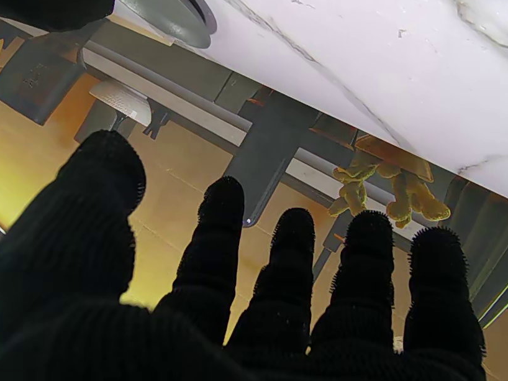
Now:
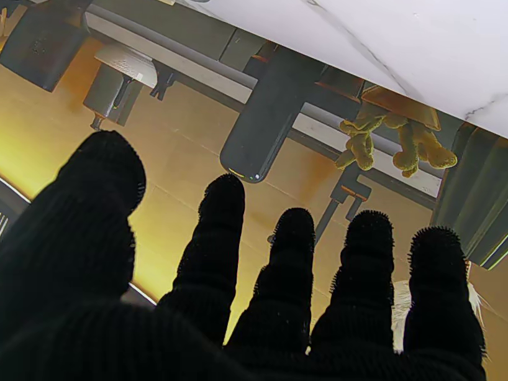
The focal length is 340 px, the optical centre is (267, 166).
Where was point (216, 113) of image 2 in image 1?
[209, 154]
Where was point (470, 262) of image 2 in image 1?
hidden
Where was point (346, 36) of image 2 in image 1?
[341, 90]
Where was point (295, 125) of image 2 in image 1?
[288, 170]
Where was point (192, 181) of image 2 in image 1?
[181, 223]
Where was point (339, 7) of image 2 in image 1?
[336, 64]
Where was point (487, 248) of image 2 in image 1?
[483, 304]
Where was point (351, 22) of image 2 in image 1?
[347, 78]
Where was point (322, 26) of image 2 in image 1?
[318, 79]
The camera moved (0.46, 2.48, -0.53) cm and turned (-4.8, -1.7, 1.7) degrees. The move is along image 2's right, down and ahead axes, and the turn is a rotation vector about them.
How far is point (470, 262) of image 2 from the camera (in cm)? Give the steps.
Same point in image 1: hidden, so can't triangulate
Depth by eye ~ 42.6 cm
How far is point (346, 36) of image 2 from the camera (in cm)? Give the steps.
Same point in image 1: (341, 90)
Lens distortion: small
Corrected for the turn = (341, 90) rotated by (4.8, 1.7, -1.7) degrees = (351, 56)
Parallax in y = 56 - 36 = 20 px
Pixels from centre = 56 - 166 = -110 px
Depth = (focal length * move down - pixels from centre * move ahead) / parallax = (340 * 2.48 - (-110) * (-0.53)) / 20 = (843.2 - 58.3) / 20 = 784.9 / 20 = 39.2 cm
